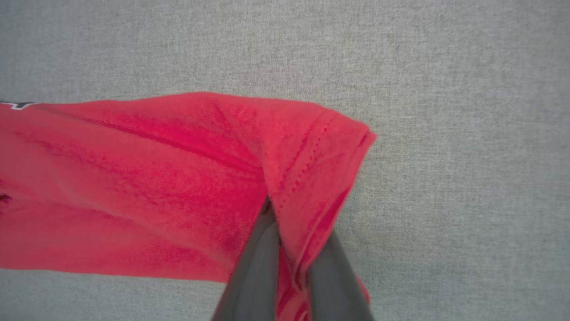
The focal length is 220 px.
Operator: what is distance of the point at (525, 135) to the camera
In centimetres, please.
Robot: Approximately 11.5 cm
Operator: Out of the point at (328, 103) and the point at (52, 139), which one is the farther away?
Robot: The point at (52, 139)
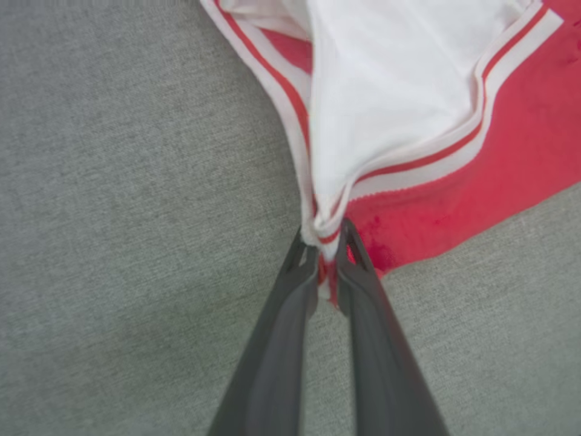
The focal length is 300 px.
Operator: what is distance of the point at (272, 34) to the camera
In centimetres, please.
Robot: Approximately 12.4 cm
